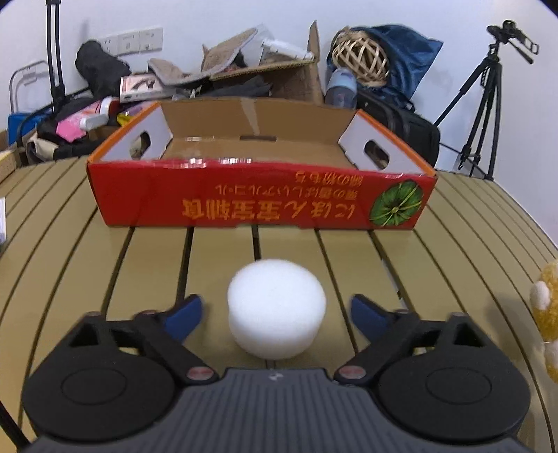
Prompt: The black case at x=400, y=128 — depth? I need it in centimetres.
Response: Roughly 40.5 cm.

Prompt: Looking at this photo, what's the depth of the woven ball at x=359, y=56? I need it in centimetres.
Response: Roughly 64.6 cm.

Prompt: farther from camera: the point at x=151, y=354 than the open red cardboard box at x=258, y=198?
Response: No.

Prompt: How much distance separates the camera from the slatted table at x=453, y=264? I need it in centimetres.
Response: Roughly 23.6 cm.

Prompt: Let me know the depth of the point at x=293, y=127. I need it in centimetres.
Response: Roughly 40.6 cm.

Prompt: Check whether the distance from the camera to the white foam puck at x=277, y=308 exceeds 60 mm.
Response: Yes.

